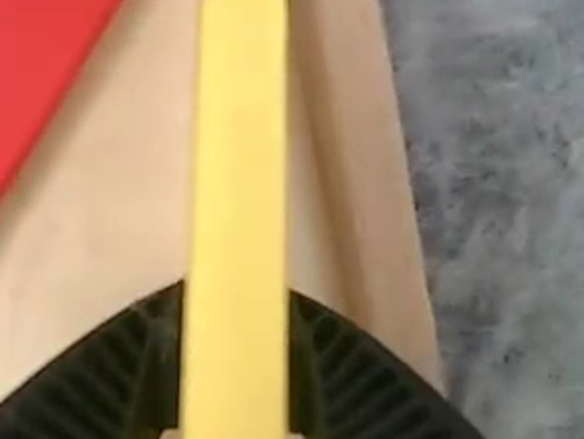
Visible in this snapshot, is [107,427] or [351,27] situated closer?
[107,427]

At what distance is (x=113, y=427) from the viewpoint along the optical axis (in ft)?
0.323

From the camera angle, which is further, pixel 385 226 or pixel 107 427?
pixel 385 226

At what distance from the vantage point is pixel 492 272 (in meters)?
0.151

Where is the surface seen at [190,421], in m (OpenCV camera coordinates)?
(-0.012, 0.024, 0.108)

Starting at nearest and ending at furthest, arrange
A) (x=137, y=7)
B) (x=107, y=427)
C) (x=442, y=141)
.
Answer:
1. (x=107, y=427)
2. (x=137, y=7)
3. (x=442, y=141)

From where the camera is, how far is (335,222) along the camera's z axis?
0.133 meters

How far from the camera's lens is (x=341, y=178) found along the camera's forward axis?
5.07 inches

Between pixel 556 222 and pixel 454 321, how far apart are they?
24 mm

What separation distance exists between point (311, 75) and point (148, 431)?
0.052 meters

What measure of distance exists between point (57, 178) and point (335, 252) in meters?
0.041

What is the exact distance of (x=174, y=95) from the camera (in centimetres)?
12.2

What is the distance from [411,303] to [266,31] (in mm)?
48

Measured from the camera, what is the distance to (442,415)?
0.335 ft

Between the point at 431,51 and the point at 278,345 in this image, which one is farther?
the point at 431,51

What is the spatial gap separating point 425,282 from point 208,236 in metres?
0.048

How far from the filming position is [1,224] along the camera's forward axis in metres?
0.119

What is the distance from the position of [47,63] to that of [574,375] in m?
0.106

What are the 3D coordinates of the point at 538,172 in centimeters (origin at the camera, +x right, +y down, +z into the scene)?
(4.0, -0.8, 15.0)

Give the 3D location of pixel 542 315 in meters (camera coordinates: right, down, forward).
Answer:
(0.042, 0.016, 0.157)

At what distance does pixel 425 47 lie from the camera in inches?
5.38

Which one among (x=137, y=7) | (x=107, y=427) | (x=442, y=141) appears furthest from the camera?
(x=442, y=141)

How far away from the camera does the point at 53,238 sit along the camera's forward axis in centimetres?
12.2
